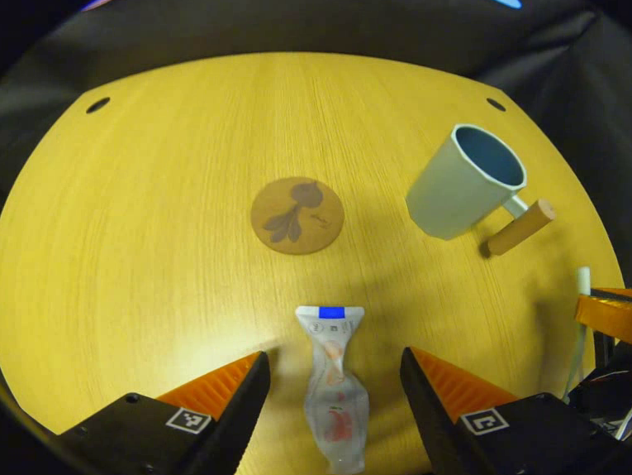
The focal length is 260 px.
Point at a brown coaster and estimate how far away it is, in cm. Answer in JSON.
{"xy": [296, 208], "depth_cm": 23.8}
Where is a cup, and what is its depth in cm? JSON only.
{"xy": [472, 177], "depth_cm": 16.6}
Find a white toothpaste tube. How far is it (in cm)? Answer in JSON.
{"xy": [336, 396], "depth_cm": 14.7}
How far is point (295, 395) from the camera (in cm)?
16.6
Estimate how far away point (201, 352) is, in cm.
16.6
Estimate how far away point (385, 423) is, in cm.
16.4
